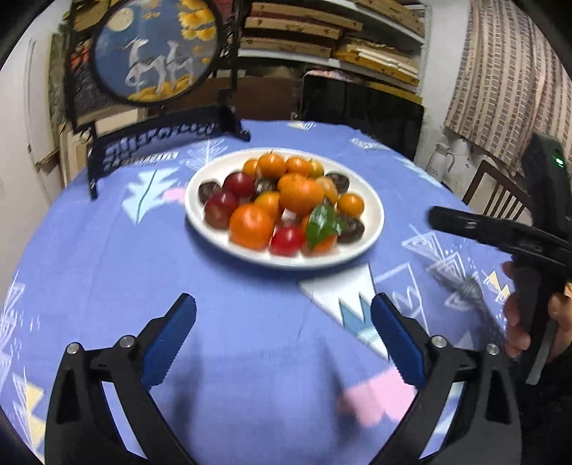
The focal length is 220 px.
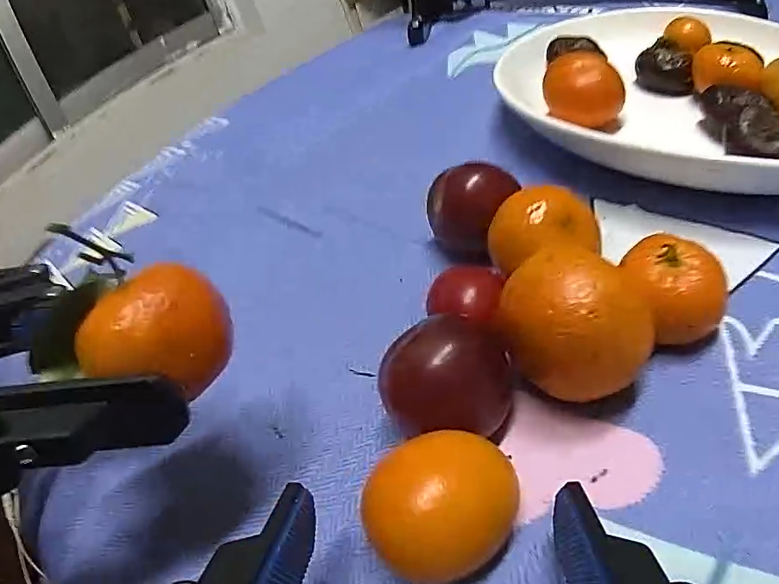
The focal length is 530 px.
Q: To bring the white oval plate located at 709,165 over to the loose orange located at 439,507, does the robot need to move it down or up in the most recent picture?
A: Down
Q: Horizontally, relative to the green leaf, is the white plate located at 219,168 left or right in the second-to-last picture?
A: Left
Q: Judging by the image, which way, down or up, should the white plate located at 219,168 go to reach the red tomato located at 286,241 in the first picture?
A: Down
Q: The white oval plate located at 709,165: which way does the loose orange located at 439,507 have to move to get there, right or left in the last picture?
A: Right
